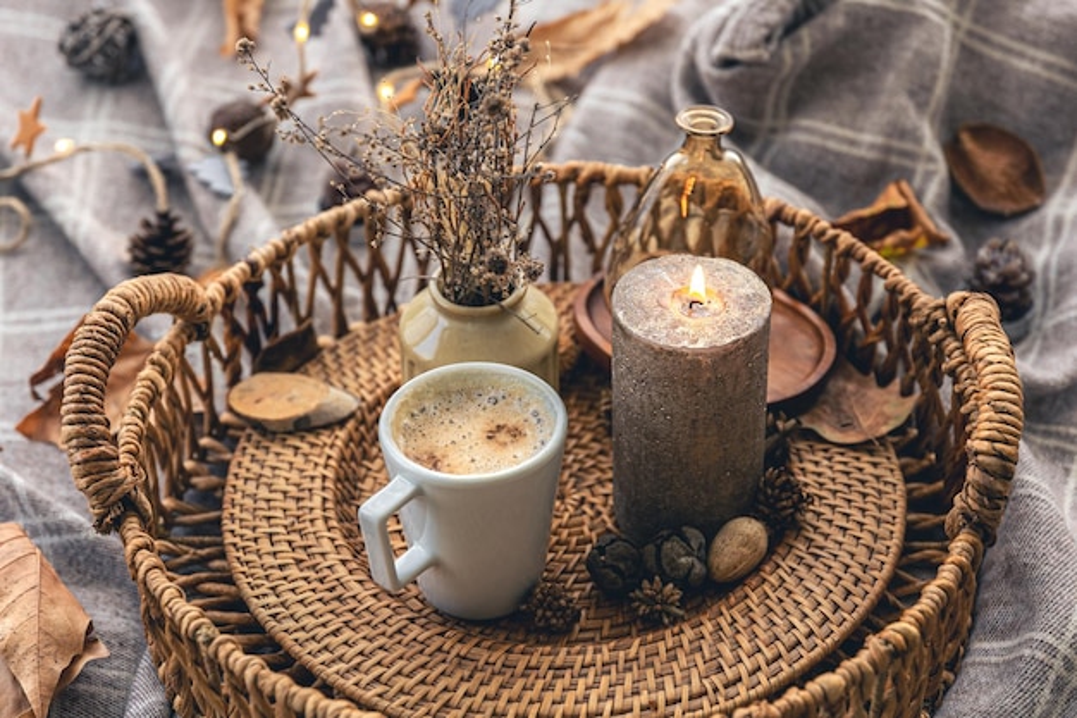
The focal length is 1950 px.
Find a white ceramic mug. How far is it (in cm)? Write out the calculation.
Position in the image: (467, 500)
Opposite edges: (446, 610), (491, 365)
Apparent size = sqrt((491 - 446)^2 + (610 - 365)^2) = 249 px
Actual size ≈ 10.9 cm
Distance = focal length * actual size / apparent size = 1950 * 10.9 / 249 = 85.4 cm
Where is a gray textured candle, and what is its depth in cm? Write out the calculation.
Position in the image: (689, 393)
Opposite edges: (675, 527), (695, 259)
Apparent size = sqrt((695 - 675)^2 + (527 - 259)^2) = 269 px
Actual size ≈ 12.0 cm
Distance = focal length * actual size / apparent size = 1950 * 12.0 / 269 = 87.0 cm
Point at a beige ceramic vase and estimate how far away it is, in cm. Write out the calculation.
Position in the image: (480, 333)
Opposite edges: (400, 331), (556, 334)
Apparent size = sqrt((556 - 400)^2 + (334 - 331)^2) = 156 px
Actual size ≈ 7.4 cm
Distance = focal length * actual size / apparent size = 1950 * 7.4 / 156 = 92.5 cm
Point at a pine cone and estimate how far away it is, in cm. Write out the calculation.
Position in the image: (102, 47)
Opposite edges: (67, 26), (141, 68)
Apparent size = sqrt((141 - 67)^2 + (68 - 26)^2) = 85 px
Actual size ≈ 5.6 cm
Distance = focal length * actual size / apparent size = 1950 * 5.6 / 85 = 128.5 cm
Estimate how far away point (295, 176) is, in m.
1.250
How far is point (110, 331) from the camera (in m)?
0.873
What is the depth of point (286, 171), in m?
1.252
